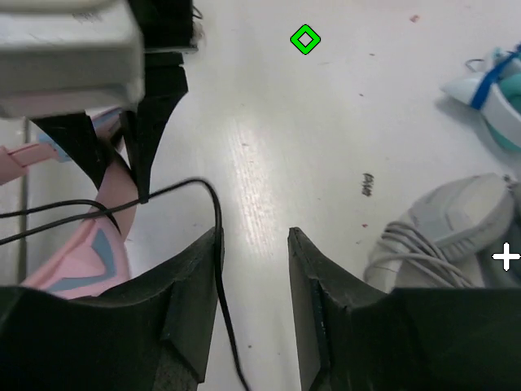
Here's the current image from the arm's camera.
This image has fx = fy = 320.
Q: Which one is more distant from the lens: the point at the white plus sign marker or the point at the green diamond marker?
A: point at the green diamond marker
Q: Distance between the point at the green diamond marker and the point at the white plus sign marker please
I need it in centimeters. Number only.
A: 35.0
